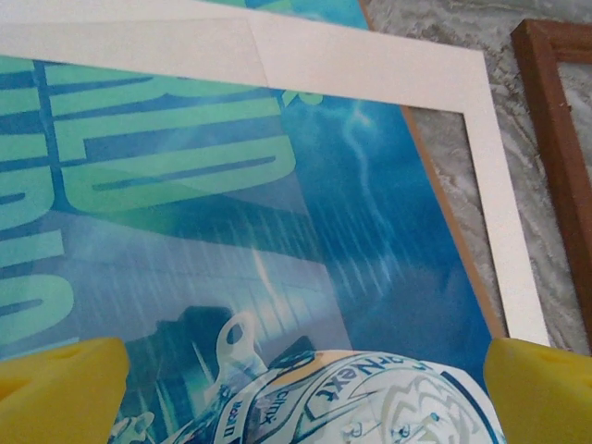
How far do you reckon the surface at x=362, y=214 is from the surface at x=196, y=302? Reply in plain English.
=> Straight-line distance, the surface at x=362, y=214 to the surface at x=196, y=302: 9.1 centimeters.
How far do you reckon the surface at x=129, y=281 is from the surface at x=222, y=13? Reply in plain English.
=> Straight-line distance, the surface at x=129, y=281 to the surface at x=222, y=13: 15.1 centimeters.
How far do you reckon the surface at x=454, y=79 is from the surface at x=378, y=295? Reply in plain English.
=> Straight-line distance, the surface at x=454, y=79 to the surface at x=378, y=295: 15.4 centimeters.
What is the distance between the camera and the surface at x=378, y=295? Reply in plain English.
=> The distance from the camera to the surface at x=378, y=295 comes out to 17.6 centimeters.
